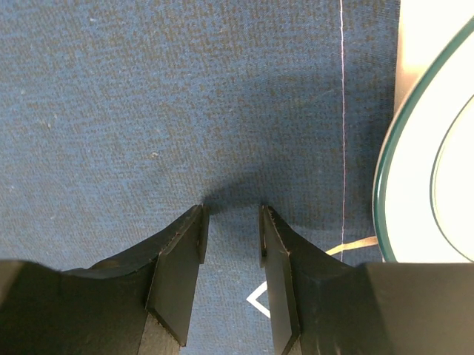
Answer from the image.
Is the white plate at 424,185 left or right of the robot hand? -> Right.
